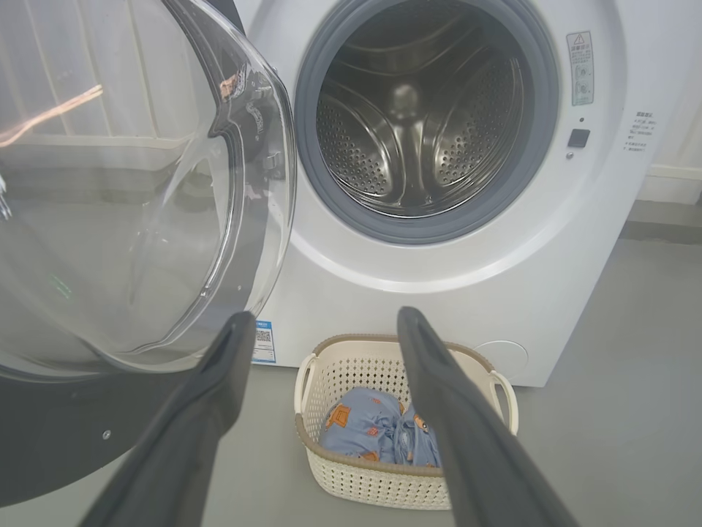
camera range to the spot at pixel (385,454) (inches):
21
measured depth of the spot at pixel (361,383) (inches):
25
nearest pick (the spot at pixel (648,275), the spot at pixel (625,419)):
spot at pixel (625,419)
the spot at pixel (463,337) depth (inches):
24
